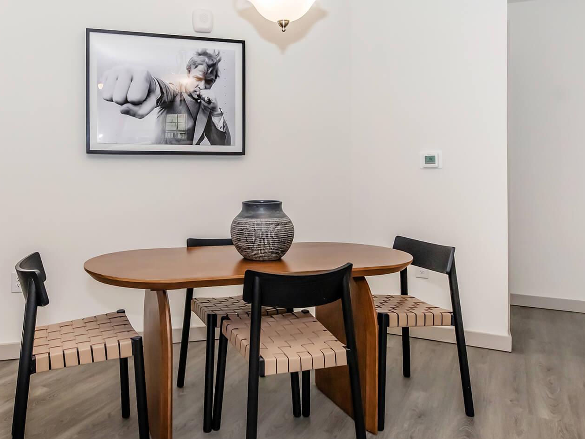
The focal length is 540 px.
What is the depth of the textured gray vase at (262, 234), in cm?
227.0
